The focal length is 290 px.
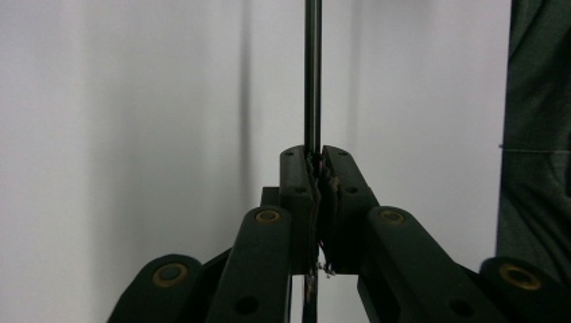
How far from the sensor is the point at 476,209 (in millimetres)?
197

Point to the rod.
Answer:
[311,66]

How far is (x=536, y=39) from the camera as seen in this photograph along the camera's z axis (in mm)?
247

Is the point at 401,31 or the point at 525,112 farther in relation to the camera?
the point at 525,112

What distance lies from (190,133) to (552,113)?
0.292m

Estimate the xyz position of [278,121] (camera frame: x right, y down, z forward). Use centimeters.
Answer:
(-0.5, -2.6, 18.7)

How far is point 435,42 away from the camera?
0.612 ft

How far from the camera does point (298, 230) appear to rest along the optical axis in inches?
2.97

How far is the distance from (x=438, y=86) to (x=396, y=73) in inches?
1.15

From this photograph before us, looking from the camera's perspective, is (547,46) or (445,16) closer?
(445,16)

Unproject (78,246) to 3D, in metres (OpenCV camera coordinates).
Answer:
(-0.135, 0.056, 0.189)

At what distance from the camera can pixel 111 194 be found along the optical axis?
18.7cm

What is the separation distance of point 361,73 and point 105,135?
0.167m

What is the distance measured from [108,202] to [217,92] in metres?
0.100

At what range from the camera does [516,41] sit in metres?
0.250

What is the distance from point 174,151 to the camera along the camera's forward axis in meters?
0.186

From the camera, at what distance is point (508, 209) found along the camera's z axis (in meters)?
0.264
